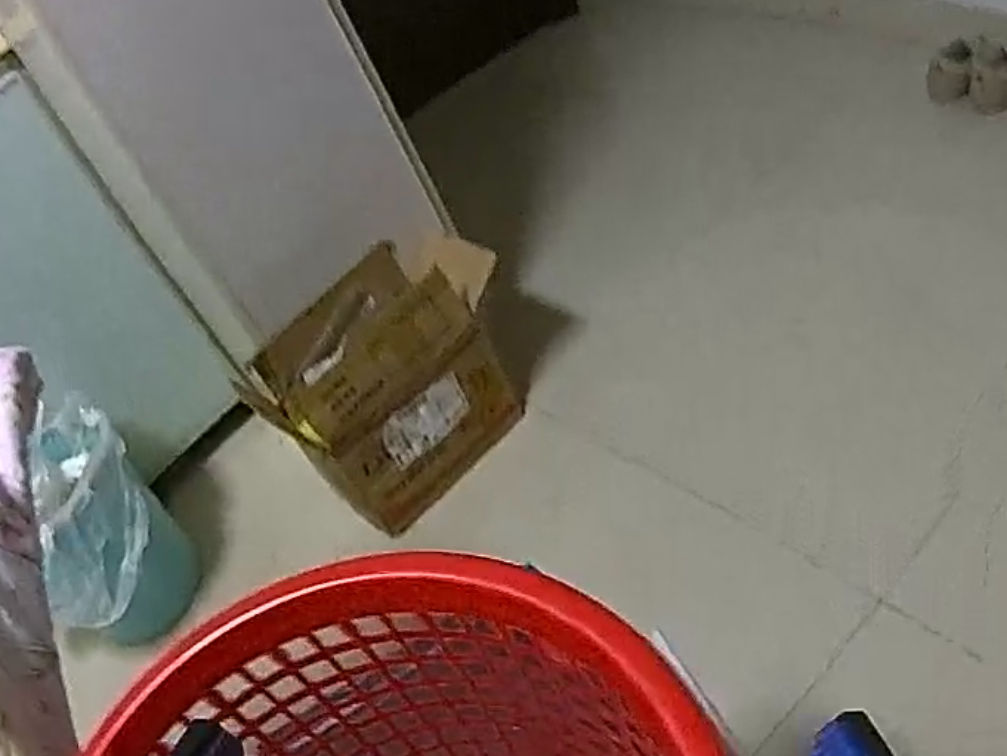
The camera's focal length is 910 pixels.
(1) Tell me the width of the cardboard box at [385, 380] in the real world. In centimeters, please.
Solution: 29.9cm, roughly.
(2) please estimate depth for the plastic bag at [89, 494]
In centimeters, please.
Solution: Close to 108.8cm.
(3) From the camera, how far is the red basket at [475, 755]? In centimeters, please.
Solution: That's 31.1cm.
